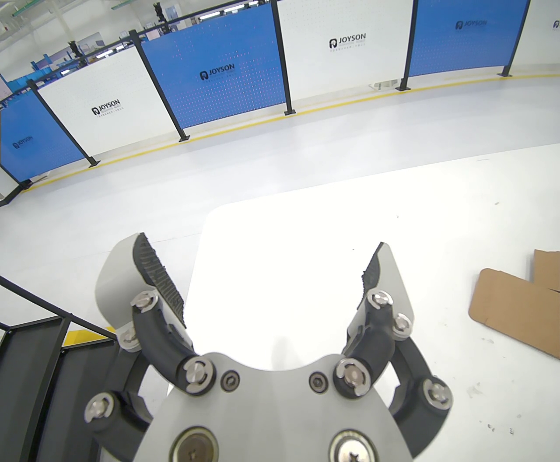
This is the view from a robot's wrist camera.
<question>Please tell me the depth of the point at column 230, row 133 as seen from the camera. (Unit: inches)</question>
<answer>Estimated at 102.5 in.</answer>
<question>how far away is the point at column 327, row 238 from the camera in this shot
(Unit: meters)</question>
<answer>Somewhere near 0.369 m.</answer>
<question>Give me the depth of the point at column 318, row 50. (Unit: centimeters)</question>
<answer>Somewhere near 213.8 cm.</answer>
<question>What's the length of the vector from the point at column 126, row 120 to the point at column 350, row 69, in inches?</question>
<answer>About 108.6 in, straight-line.</answer>
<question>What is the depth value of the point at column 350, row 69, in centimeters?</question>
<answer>Roughly 230.1 cm from the viewpoint.</answer>
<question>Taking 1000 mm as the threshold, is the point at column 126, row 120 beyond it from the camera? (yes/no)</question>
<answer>Yes</answer>
